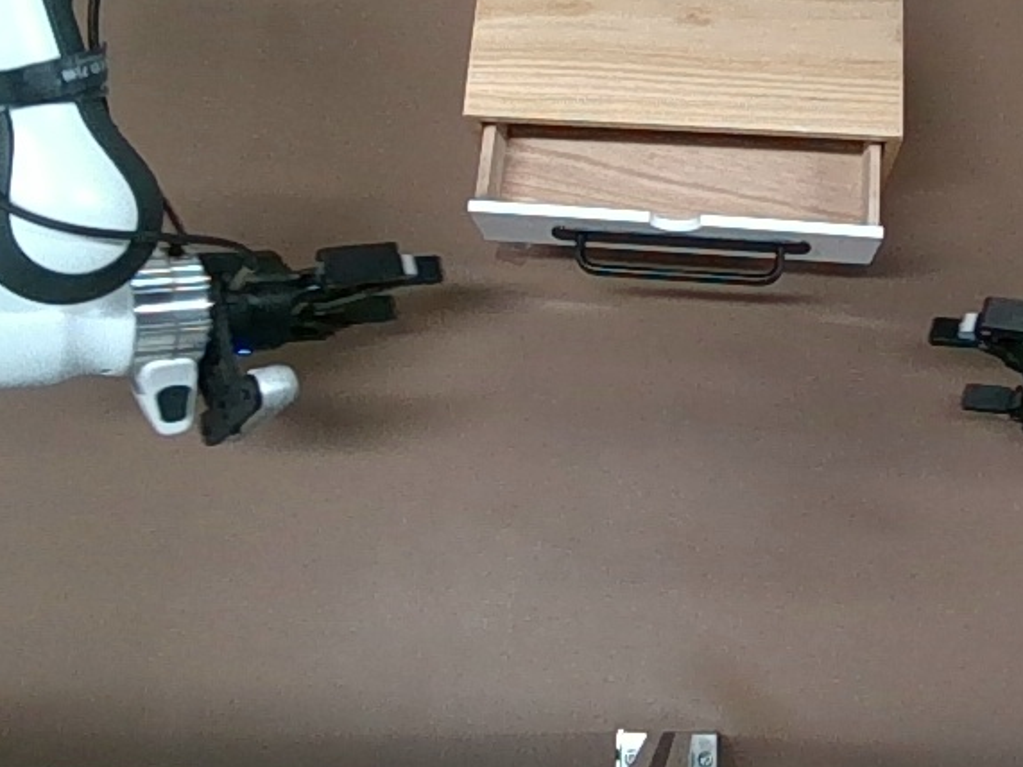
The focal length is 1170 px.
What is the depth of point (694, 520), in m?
1.03
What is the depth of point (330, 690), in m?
0.98
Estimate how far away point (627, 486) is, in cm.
103.9
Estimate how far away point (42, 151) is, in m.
0.63
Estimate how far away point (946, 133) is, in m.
1.15
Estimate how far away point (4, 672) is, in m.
0.99
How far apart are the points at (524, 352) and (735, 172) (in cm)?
26.5
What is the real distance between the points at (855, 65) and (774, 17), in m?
0.08
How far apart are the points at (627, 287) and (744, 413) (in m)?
0.16
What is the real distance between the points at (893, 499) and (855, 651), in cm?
13.3
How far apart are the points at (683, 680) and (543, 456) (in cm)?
22.6
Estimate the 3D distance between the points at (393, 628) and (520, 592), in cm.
11.1
